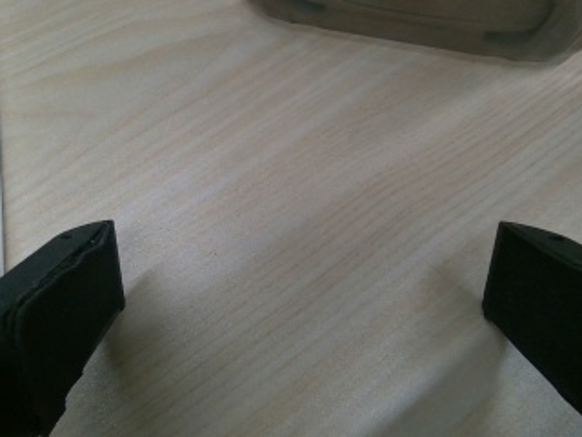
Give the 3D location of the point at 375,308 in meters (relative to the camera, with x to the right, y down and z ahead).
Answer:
(0.021, 0.022, 0.100)

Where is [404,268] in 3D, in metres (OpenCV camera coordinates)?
(0.029, 0.013, 0.105)

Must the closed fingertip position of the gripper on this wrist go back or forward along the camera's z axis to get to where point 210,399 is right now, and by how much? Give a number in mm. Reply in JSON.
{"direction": "back", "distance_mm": 25}

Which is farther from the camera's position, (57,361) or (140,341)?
(140,341)

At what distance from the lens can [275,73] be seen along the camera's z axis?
13.3cm

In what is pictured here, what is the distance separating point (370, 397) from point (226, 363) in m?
0.034

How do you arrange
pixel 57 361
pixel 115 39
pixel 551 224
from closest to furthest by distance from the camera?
1. pixel 57 361
2. pixel 551 224
3. pixel 115 39

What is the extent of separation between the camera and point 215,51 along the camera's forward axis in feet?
0.449

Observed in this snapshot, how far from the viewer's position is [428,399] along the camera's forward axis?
0.091 m

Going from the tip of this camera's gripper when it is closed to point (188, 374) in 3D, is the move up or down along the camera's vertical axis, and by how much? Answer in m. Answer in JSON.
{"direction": "down", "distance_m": 0.030}

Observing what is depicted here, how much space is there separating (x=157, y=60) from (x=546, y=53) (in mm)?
135

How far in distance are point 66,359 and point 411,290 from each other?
7.9cm

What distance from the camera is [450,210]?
0.370ft

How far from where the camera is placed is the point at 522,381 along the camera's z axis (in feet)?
0.308

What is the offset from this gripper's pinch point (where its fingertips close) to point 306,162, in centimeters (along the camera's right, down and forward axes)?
(0.1, -2.3, 0.5)

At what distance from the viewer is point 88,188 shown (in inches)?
4.36

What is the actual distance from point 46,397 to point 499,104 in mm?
143

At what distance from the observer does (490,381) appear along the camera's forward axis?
0.094 meters

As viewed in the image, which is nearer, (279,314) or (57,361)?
(57,361)

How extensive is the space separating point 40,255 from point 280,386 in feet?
0.190

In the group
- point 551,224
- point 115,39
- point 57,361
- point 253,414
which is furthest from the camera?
point 115,39

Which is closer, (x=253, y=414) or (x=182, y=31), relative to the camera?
(x=253, y=414)

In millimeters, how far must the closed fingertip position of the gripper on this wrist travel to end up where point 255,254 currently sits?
16

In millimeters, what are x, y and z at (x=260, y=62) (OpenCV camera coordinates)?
(-11, -54, 135)

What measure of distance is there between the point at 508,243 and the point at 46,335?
0.085m

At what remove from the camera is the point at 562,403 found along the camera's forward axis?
0.304 feet

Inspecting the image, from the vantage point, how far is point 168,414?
0.283 ft
